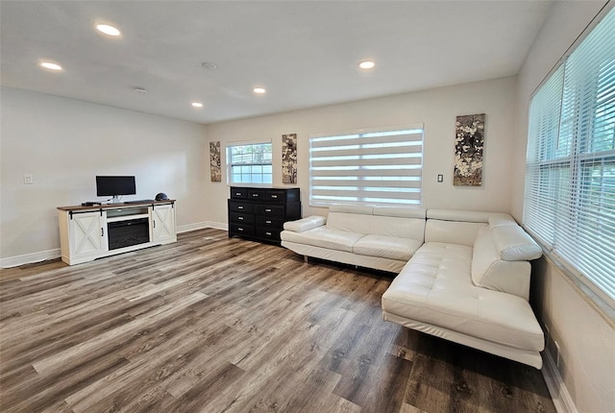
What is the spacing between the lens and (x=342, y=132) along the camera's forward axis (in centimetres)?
444

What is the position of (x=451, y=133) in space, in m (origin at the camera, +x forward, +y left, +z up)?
(3.62, -1.99, 1.02)

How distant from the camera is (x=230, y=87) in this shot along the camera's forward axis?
11.9ft

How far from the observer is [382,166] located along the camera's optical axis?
4156 mm

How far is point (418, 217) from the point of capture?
3705mm

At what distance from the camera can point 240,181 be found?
6012 millimetres

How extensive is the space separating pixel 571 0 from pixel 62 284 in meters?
5.26

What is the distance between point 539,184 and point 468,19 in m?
1.46

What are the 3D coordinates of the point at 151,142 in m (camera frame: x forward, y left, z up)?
(5.23, 3.12, 1.28)

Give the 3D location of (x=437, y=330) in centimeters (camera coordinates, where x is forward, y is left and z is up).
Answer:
(181, -90, -86)

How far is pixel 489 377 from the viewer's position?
170 centimetres

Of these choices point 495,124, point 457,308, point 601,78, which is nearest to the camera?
point 601,78

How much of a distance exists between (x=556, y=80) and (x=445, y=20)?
35.9 inches

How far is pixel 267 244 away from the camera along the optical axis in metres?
5.00

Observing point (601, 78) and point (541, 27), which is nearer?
point (601, 78)

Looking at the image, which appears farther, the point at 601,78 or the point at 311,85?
the point at 311,85

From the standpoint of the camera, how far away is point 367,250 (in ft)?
10.9

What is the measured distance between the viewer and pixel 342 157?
178 inches

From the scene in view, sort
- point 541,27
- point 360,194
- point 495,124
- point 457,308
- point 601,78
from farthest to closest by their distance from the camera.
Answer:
point 360,194 > point 495,124 > point 541,27 > point 457,308 > point 601,78

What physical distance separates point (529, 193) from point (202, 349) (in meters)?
3.17

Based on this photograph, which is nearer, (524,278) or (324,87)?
(524,278)

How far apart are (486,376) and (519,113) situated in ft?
9.21

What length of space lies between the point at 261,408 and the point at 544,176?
8.59ft
